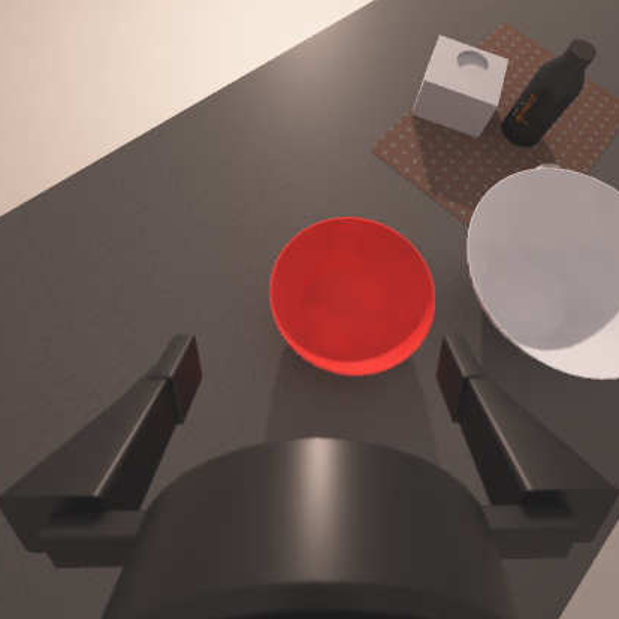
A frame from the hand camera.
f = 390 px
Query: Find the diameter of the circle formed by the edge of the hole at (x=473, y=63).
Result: 4 cm.
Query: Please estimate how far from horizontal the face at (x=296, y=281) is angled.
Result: 51°.
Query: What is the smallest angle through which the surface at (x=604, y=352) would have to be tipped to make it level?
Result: 57°.
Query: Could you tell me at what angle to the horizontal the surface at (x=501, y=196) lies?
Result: 61°.
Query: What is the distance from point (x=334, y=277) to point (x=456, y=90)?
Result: 27 cm.
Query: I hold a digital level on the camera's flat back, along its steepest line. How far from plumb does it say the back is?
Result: 73°.
